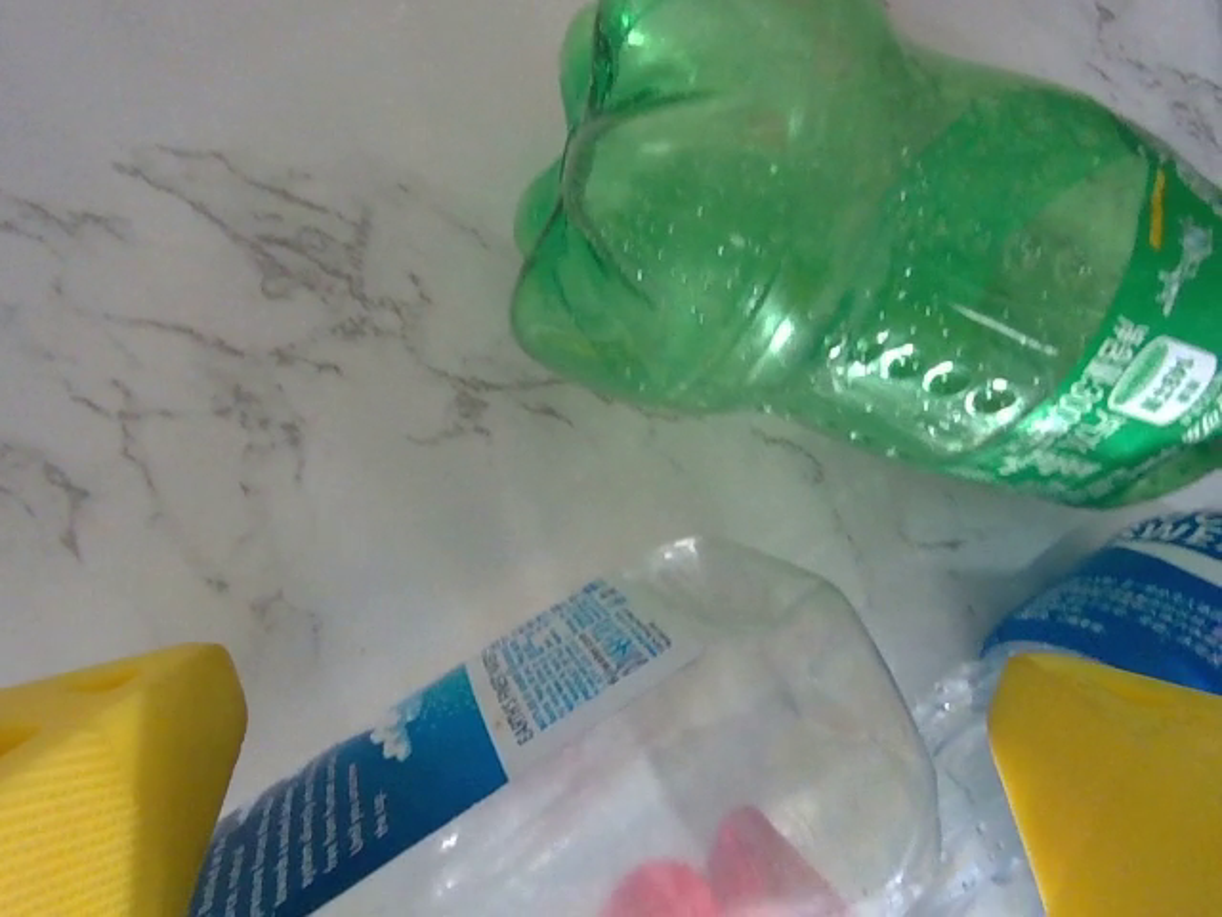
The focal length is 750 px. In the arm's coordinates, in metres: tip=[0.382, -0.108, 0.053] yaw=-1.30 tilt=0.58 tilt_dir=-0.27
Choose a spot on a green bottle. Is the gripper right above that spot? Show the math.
Green bottle: at (860, 251)
Going straight down, the gripper lands at: (542, 613)
Gap right in the picture ≈ 0.025 m
Gap up in the picture ≈ 0.054 m
Picture right, in the arm's axes = (cos(yaw), sin(yaw)) = (cos(-1.30), sin(-1.30)) = (0.267, -0.964)
Picture up, in the arm's axes = (-sin(yaw), cos(yaw)) = (0.964, 0.267)
Move = gap right × picture right + gap up × picture up = 0.025 × (0.267, -0.964) + 0.054 × (0.964, 0.267) = (0.059, -0.010) m
Goal = tip + move = (0.382, -0.108) + (0.059, -0.010) = (0.441, -0.118) m
Length of the move = √(0.059² + (-0.010)²) = 0.060 m
Lined up (within 0.02 m)? 0.060 ≥ 0.02, so no
